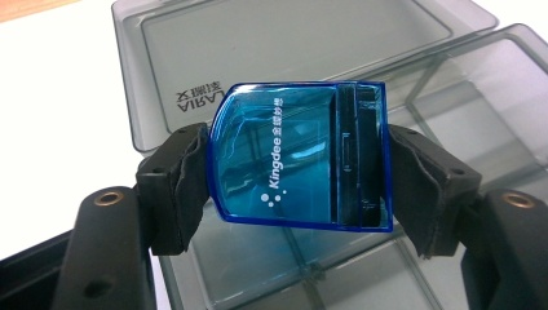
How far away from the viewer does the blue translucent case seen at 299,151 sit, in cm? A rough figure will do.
10
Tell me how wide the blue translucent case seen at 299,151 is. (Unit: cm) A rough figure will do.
6
